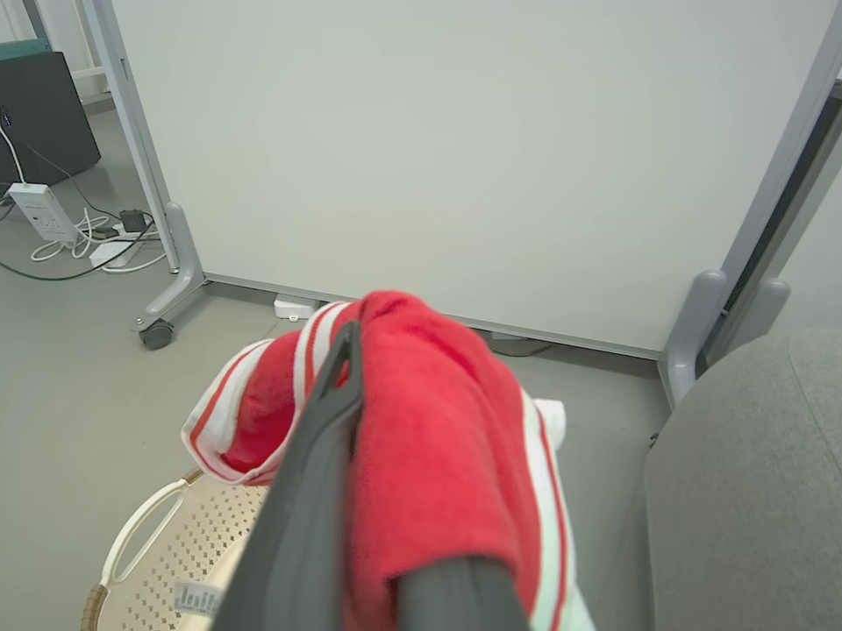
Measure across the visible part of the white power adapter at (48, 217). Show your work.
True size ≈ 20.1 cm
Opposite edges: (23, 183), (69, 244)
Size in pixels = √((69 − 23)² + (244 − 183)²) = 76 px
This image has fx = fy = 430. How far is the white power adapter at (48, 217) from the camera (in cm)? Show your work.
Depth = focal length × true size ÷ size in pixels = 430 × 20.1 ÷ 76 = 113.7 cm
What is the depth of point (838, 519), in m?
0.23
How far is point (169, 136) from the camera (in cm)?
77.3
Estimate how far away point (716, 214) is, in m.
0.55
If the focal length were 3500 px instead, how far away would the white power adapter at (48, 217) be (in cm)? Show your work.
Depth = focal length × true size ÷ size in pixels = 3500 × 20.1 ÷ 76 = 925.7 cm
